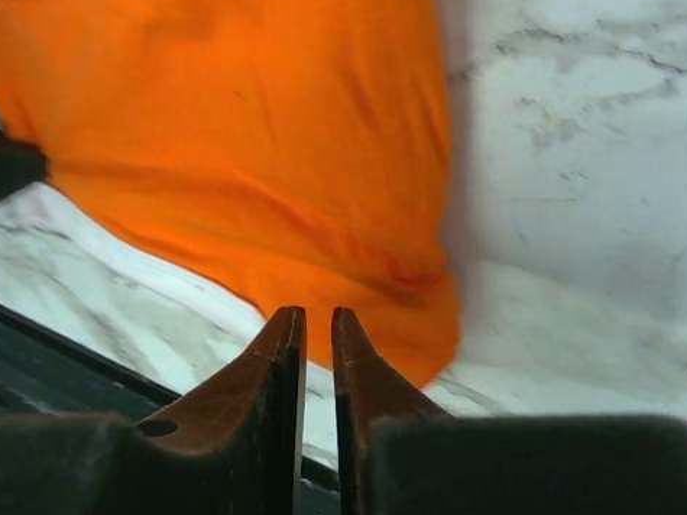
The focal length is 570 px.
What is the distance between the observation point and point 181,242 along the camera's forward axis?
212 mm

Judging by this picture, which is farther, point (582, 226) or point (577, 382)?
point (577, 382)

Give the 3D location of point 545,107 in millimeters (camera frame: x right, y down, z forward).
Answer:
(49, -36, 136)

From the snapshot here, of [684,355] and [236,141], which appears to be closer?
[684,355]

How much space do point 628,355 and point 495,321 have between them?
0.038 m

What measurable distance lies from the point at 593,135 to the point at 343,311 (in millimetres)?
73

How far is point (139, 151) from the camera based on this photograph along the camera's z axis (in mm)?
199

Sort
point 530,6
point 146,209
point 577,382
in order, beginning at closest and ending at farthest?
1. point 530,6
2. point 577,382
3. point 146,209

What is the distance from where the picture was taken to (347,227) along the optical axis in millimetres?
173

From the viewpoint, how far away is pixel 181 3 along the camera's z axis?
15.8cm

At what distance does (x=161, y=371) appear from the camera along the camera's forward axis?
29.2 cm

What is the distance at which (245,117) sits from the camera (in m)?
0.171

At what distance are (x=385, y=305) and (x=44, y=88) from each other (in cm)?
14.9

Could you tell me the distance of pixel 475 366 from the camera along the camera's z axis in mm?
188

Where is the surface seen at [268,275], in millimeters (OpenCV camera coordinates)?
(-26, 6, 199)

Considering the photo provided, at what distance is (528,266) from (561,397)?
0.048 m

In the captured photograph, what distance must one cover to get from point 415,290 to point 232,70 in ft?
0.279

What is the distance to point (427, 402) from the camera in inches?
3.32

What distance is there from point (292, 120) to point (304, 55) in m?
0.020

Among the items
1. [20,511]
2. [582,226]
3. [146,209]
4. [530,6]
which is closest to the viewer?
[20,511]

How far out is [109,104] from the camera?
19.3 cm

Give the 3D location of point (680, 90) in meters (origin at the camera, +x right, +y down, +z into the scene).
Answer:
(0.073, -0.036, 0.121)

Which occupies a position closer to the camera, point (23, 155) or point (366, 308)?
point (366, 308)
